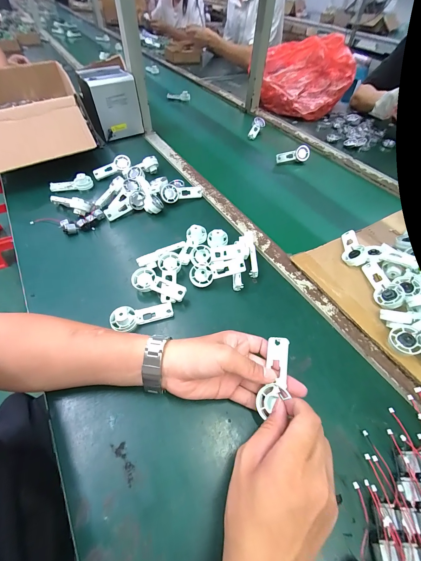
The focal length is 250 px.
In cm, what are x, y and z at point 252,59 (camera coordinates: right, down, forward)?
(15.2, -79.5, 88.6)

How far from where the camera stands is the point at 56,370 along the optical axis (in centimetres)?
28.8

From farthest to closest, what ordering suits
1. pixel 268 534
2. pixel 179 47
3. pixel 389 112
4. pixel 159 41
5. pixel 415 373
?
1. pixel 159 41
2. pixel 179 47
3. pixel 389 112
4. pixel 415 373
5. pixel 268 534

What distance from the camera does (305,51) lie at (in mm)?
951

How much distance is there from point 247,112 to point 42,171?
2.610 ft

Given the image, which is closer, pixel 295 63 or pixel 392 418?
pixel 392 418

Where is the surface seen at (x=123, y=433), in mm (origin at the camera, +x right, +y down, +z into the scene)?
(-105, 185, 298)

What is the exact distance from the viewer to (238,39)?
1.508 meters

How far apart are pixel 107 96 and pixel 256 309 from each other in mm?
695

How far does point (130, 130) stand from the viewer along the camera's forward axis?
2.463 ft

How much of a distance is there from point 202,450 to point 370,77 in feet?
4.652

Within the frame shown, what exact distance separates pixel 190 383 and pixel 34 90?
993 mm

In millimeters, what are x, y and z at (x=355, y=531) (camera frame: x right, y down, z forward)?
(145, 252, 247)

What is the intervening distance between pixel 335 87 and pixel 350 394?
1071 mm

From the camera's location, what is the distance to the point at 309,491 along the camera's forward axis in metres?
0.188

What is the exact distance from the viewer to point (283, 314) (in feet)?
1.293

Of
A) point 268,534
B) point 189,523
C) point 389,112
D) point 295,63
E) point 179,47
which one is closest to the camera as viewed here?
point 268,534

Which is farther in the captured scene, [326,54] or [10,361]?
[326,54]

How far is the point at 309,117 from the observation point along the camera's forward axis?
2.944 ft

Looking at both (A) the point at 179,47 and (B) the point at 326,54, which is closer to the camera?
(B) the point at 326,54

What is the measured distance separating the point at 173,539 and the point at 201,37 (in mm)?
1902

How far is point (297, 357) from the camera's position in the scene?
35.3cm

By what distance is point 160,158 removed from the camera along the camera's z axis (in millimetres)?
688
